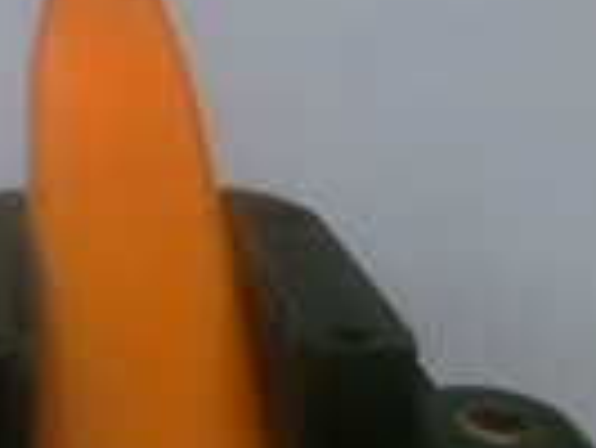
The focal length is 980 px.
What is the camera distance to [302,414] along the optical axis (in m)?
0.081

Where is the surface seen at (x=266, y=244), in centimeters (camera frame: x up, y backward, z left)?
(-0.2, -9.8, 0.3)

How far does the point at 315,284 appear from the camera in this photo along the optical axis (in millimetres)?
90

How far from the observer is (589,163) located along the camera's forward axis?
0.266m

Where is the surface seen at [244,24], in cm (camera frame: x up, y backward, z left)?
(5.9, -29.4, 1.7)

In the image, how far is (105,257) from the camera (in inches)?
3.82

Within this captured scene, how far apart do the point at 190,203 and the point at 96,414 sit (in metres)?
0.030

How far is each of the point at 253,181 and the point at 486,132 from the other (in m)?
0.063

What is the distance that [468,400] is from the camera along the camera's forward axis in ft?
0.259

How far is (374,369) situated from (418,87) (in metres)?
0.207

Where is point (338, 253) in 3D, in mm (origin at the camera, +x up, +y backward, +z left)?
(-3, -98, -3)

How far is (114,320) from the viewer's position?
0.091m

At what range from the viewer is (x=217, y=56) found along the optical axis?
11.06 inches

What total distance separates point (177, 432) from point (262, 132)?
0.594ft

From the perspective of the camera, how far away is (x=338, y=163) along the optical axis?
0.256m

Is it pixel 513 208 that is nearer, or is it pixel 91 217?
pixel 91 217

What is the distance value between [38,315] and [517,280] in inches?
6.35

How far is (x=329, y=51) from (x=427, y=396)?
21.8 cm

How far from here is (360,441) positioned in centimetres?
8.2
